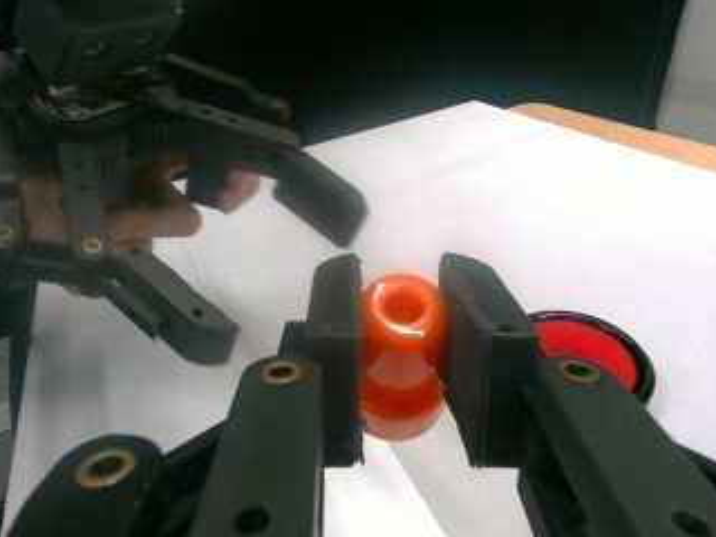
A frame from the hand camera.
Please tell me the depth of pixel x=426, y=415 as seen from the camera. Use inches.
Around 3.8 in.

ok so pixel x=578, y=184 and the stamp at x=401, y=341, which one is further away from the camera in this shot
My answer is pixel x=578, y=184.

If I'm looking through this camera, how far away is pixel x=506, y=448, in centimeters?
7.8 cm or so.

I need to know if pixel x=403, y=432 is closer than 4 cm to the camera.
Nope

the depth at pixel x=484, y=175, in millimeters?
The depth is 420 mm.

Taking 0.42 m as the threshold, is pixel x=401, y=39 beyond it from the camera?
Yep

